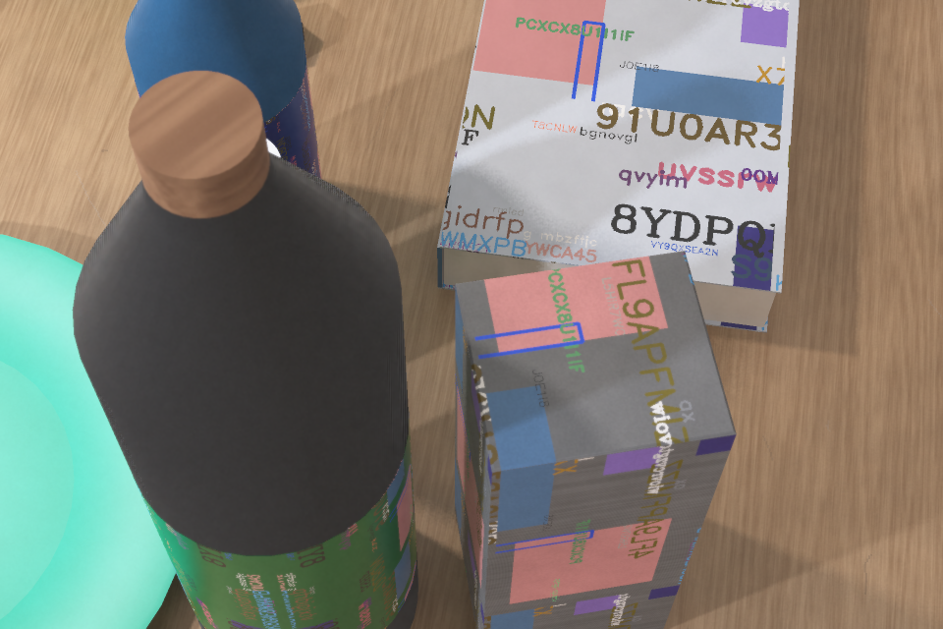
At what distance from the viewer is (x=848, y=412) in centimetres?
66.1

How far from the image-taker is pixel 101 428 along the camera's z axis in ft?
2.112

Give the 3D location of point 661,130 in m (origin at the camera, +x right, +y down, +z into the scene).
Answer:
(0.084, -0.082, 0.689)

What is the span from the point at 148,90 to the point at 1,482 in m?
0.330

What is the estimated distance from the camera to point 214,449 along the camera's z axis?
1.302 feet

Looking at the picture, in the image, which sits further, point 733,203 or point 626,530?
point 733,203

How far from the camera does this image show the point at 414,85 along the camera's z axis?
29.27 inches

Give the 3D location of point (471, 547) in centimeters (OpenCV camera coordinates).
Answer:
(0.0, 8.6, 57.0)

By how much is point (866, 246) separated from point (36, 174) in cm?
38.1

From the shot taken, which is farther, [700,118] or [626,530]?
[700,118]

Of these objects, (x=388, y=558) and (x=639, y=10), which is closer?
(x=388, y=558)

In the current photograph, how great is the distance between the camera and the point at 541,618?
0.572 metres

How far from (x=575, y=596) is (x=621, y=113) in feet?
0.775

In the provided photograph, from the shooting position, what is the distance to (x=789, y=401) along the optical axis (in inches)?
26.10

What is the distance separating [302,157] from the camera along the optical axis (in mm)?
627

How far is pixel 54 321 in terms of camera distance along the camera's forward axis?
0.666 meters

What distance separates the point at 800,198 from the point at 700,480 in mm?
269
